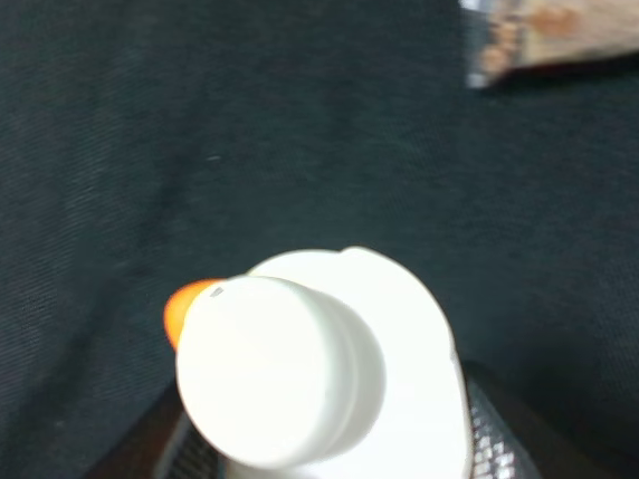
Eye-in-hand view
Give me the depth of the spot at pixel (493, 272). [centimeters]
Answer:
27.1 centimeters
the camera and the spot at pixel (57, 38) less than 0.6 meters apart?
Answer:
yep
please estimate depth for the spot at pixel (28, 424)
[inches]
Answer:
11.7 inches
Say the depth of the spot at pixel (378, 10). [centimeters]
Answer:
25.9 centimeters
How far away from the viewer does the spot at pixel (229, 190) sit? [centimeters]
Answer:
27.4 centimeters
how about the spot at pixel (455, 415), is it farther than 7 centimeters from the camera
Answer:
yep
